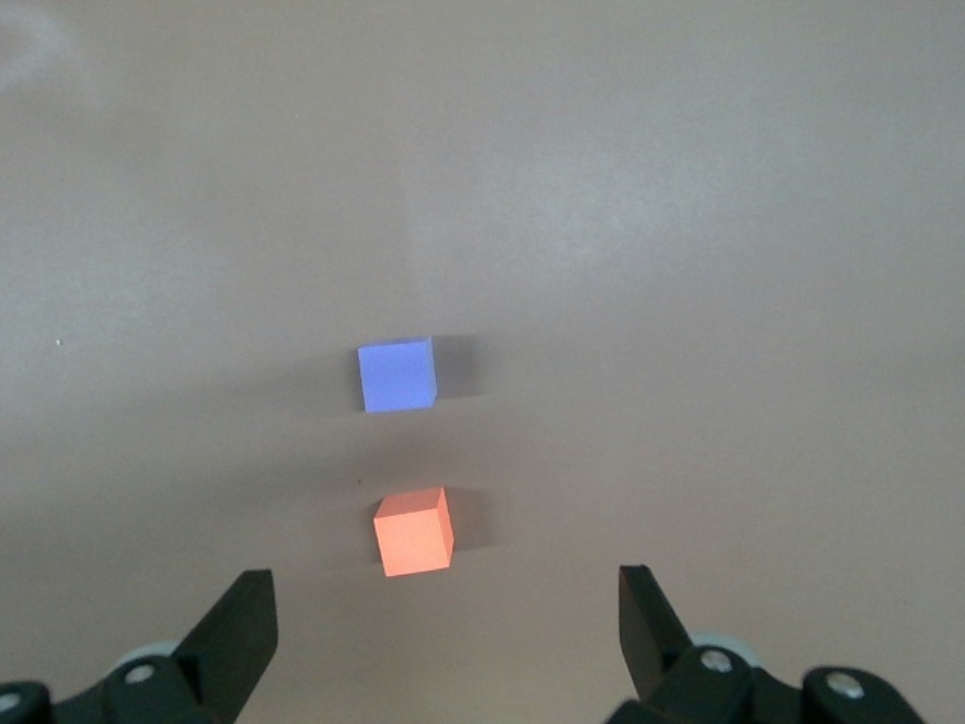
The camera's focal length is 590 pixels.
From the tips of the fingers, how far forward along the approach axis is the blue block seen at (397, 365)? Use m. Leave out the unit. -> 0.36
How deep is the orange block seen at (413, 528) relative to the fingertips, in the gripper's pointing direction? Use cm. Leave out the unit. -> 37
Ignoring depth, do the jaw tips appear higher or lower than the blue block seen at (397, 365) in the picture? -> Lower.
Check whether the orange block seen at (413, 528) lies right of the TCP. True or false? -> False.
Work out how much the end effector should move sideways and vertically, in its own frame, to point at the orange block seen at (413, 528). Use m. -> left 0.05, down 0.14
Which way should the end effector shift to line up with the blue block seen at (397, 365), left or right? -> left
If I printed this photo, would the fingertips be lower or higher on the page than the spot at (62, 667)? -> Higher.
